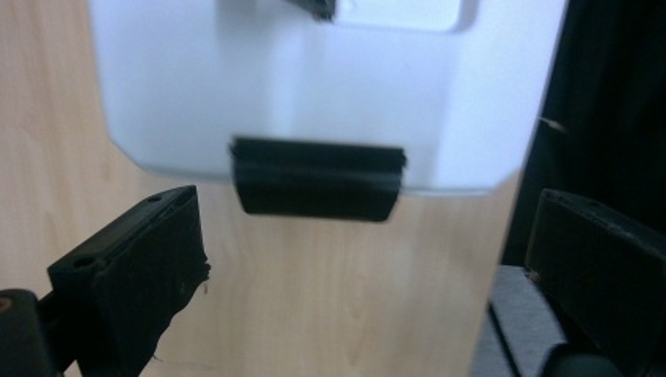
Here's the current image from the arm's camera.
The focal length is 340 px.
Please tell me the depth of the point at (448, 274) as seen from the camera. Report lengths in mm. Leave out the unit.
316

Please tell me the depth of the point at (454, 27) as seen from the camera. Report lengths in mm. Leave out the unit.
128

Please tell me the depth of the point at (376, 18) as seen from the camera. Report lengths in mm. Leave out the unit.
127

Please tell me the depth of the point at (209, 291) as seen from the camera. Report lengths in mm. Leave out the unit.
325

